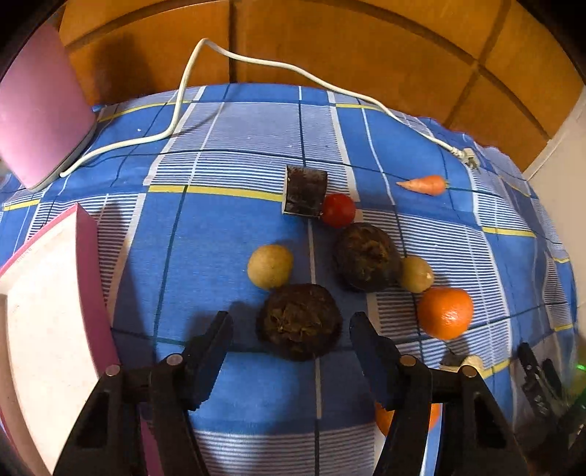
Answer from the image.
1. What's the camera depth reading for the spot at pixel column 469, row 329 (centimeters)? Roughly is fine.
about 13 cm
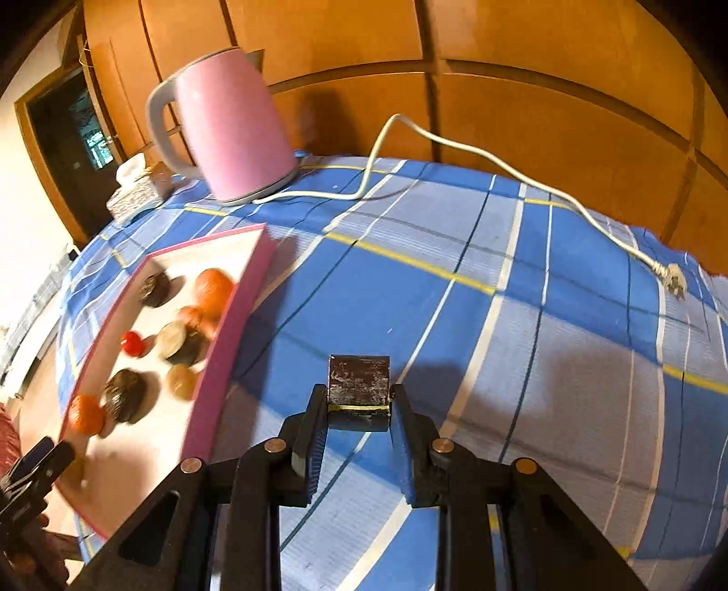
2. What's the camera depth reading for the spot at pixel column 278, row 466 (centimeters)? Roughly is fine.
about 7 cm
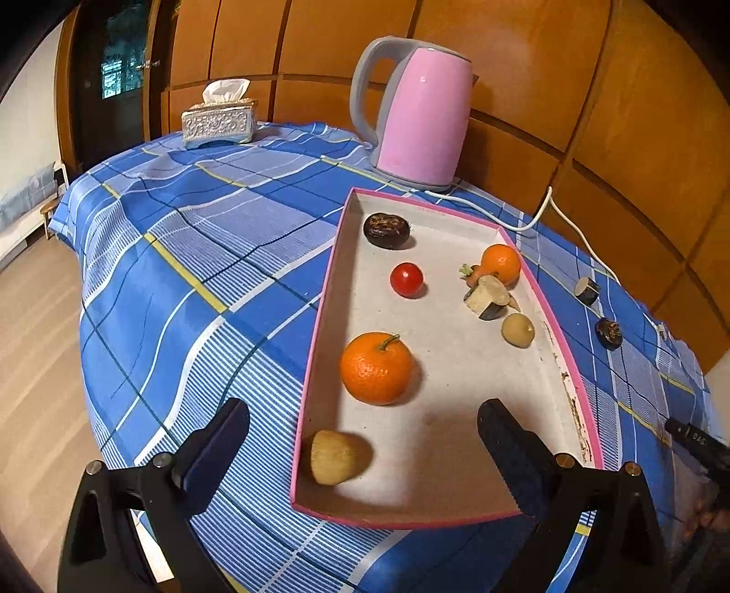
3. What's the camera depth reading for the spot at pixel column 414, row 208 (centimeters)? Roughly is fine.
about 29 cm
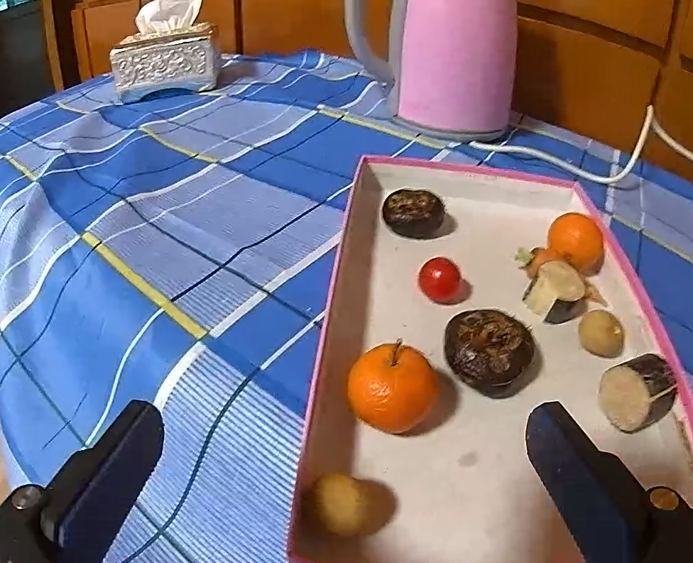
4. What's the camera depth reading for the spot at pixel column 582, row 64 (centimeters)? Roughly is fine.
about 46 cm
